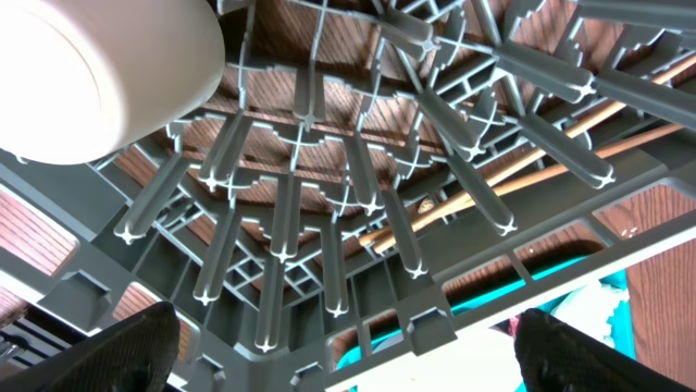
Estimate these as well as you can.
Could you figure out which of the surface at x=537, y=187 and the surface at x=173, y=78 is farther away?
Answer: The surface at x=537, y=187
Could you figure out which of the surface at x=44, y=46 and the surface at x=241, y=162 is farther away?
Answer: The surface at x=241, y=162
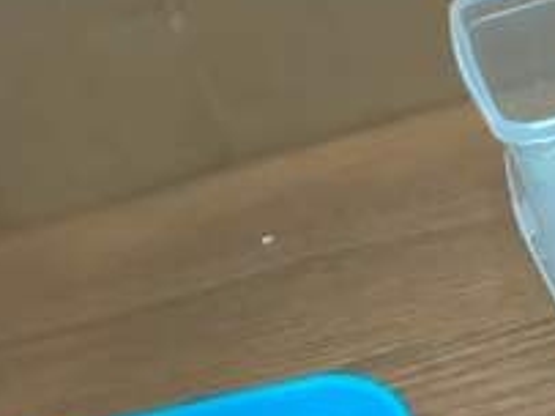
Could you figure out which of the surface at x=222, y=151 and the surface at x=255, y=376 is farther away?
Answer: The surface at x=222, y=151
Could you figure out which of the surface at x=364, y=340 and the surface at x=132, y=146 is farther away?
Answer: The surface at x=132, y=146
